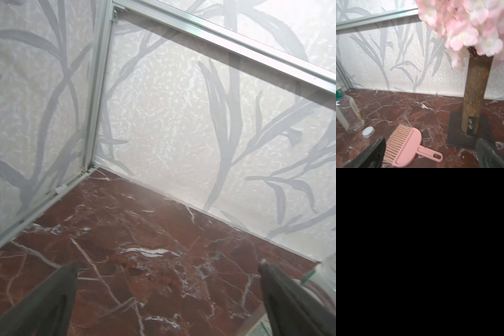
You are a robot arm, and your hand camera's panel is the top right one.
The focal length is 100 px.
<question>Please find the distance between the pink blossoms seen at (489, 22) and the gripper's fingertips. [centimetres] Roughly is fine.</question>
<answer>16 centimetres</answer>
